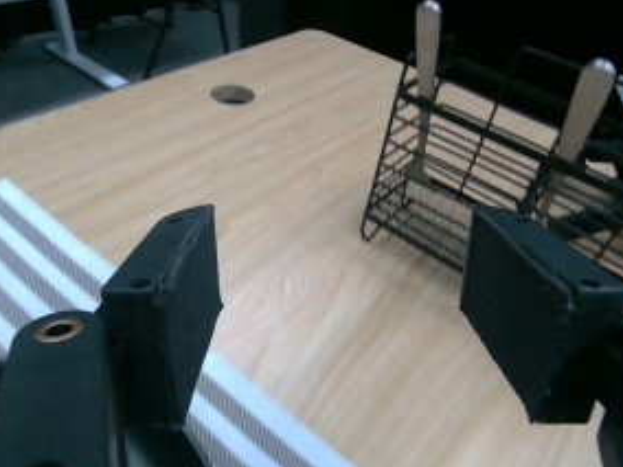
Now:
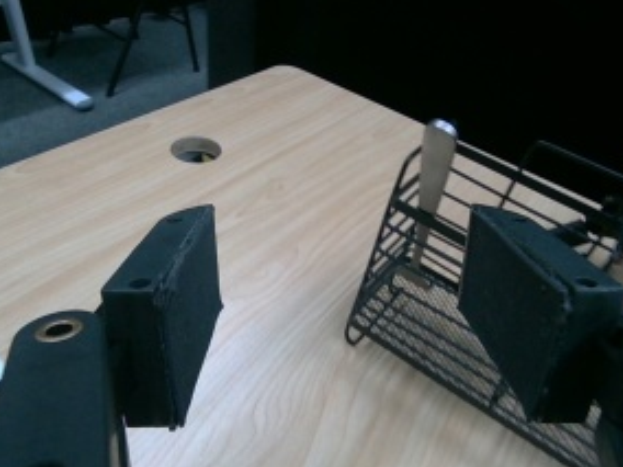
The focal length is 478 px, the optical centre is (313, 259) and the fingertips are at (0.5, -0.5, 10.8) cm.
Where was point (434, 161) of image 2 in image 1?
[426, 39]
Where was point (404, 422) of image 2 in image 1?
[410, 296]
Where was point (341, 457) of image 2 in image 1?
[354, 317]
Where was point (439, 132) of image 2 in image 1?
[428, 11]
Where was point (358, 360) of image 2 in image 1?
[372, 251]
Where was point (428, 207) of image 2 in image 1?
[427, 91]
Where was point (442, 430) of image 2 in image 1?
[442, 304]
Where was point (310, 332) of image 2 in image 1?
[330, 230]
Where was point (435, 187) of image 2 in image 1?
[431, 67]
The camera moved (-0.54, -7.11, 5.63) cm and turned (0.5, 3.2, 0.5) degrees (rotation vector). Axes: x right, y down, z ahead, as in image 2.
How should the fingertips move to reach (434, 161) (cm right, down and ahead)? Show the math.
Same point in image 1: (426, 39)
Lens distortion: small
With the camera's turn undone = (426, 39) rotated by (-0.5, -3.2, -0.5) degrees = (396, 46)
Shift in y = 46 - 161 = -115 px
Pixels from centre = 46 - 259 = -213 px
Depth = (focal length * move down - pixels from centre * move ahead) / shift = (478 * (-7.11) - (-213) * 5.63) / (-115) = (-3398.58 - (-1199.19)) / (-115) = -2199.39 / (-115) = 19.1 cm
Right of the camera = (x - centre x) * depth / focal length = (434 - 313) * 19.1 / 478 = 4.8 cm
Down from the camera = (y - centre y) * depth / focal length = (161 - 259) * 19.1 / 478 = -3.9 cm
Offset = (right, down, depth) - fingertips = (4.8, -3.9, 19.1) - (0.5, -0.5, 10.8) = (4.3, -3.4, 8.3) cm
Is that point where the fingertips would close? no
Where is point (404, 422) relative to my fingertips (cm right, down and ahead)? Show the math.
Same point in image 1: (410, 296)
Lens distortion: small
With the camera's turn undone = (410, 296) rotated by (-0.5, -3.2, -0.5) degrees = (383, 299)
Shift in y = 299 - 422 = -123 px
Pixels from centre = 299 - 259 = 40 px
Depth = (focal length * move down - pixels from centre * move ahead) / shift = (478 * (-7.11) - 40 * 5.63) / (-123) = (-3398.58 - 225.2) / (-123) = -3623.78 / (-123) = 29.5 cm
Right of the camera = (x - centre x) * depth / focal length = (404 - 313) * 29.5 / 478 = 5.6 cm
Down from the camera = (y - centre y) * depth / focal length = (422 - 259) * 29.5 / 478 = 10.1 cm
Offset = (right, down, depth) - fingertips = (5.6, 10.1, 29.5) - (0.5, -0.5, 10.8) = (5.1, 10.6, 18.7) cm
Is that point where the fingertips would close? no
